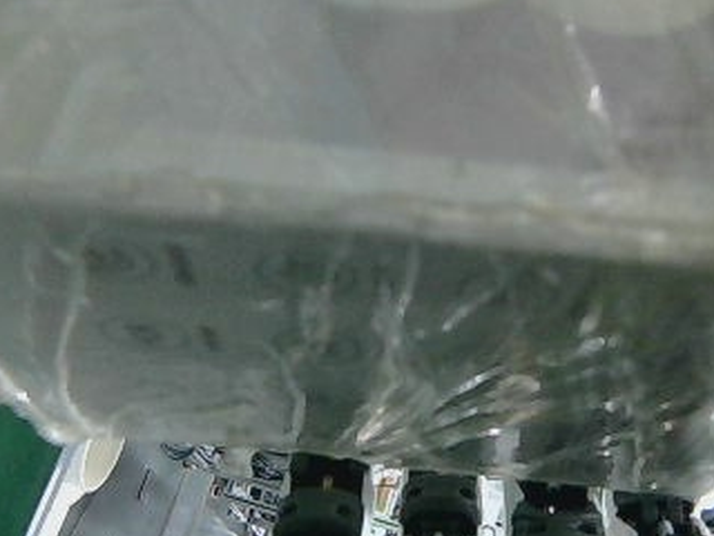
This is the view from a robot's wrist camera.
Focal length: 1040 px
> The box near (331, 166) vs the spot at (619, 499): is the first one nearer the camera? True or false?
True
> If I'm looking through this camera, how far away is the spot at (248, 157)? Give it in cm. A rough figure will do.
~8 cm
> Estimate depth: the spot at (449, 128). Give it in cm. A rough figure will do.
~8 cm
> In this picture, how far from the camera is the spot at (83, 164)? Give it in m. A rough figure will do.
~0.08 m
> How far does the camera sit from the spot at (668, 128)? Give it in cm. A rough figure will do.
~8 cm
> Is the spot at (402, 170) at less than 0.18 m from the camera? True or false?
True
